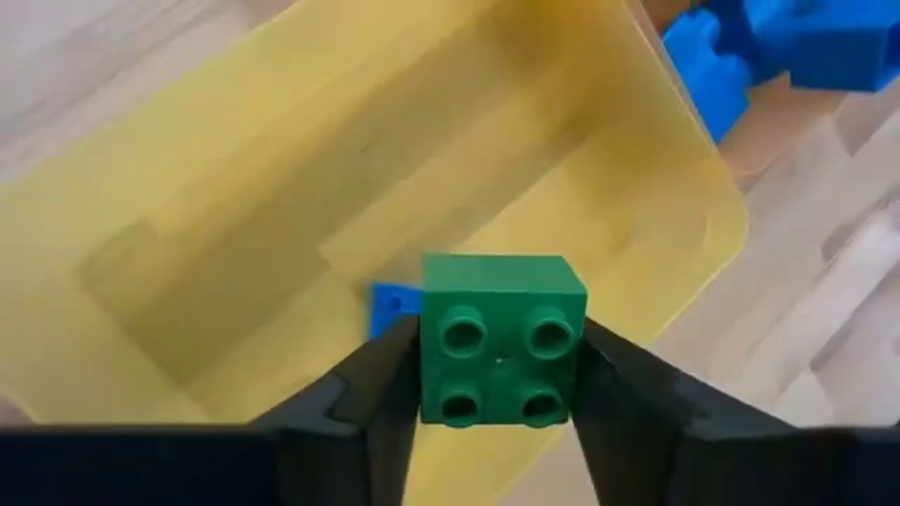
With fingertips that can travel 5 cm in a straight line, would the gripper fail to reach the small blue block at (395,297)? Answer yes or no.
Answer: Yes.
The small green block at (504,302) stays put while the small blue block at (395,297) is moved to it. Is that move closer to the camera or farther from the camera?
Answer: closer
